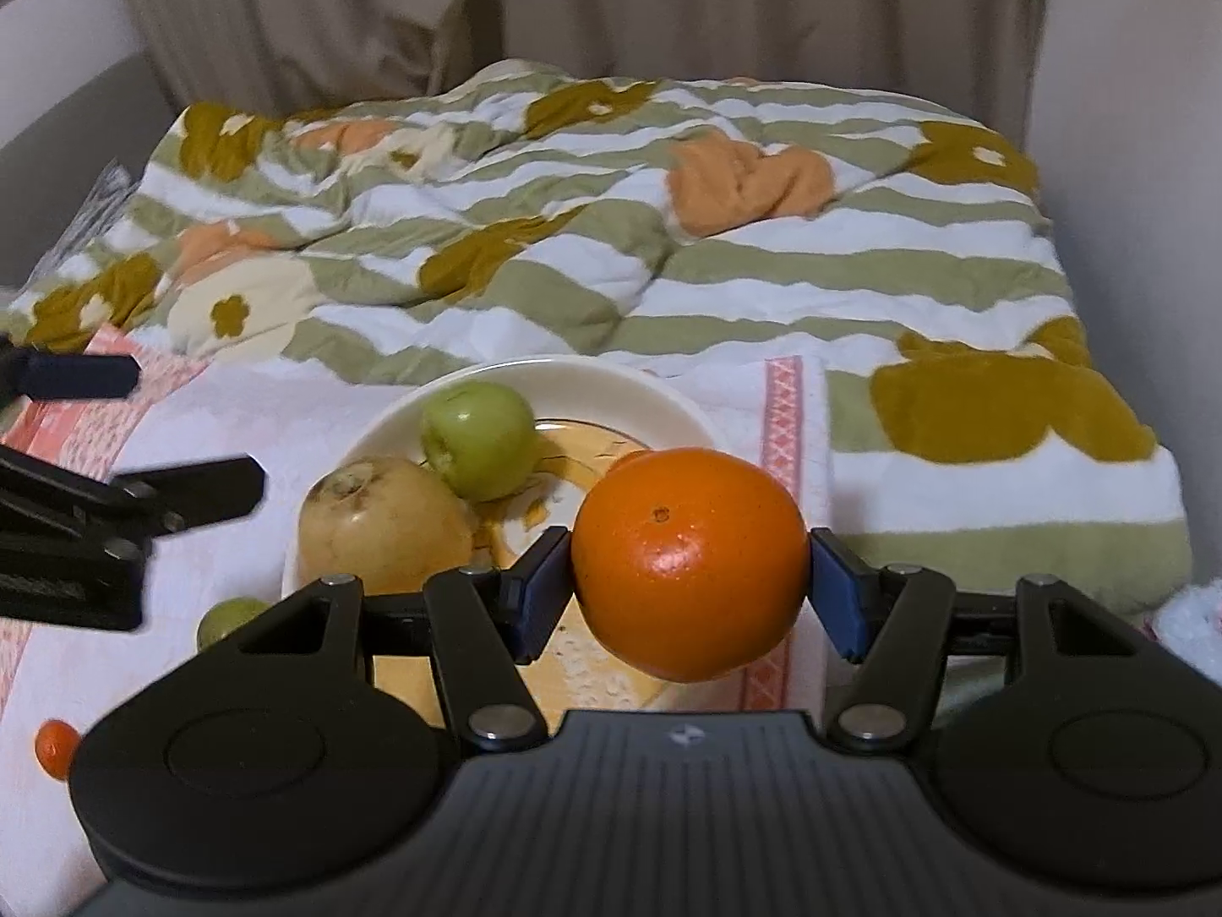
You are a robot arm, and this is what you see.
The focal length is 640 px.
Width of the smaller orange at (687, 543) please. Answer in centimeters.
Roughly 4.9cm.
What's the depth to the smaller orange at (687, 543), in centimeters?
11.7cm, roughly.
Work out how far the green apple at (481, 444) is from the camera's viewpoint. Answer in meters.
Approximately 0.252m.
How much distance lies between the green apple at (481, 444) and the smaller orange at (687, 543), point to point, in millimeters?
They're about 159mm apart.
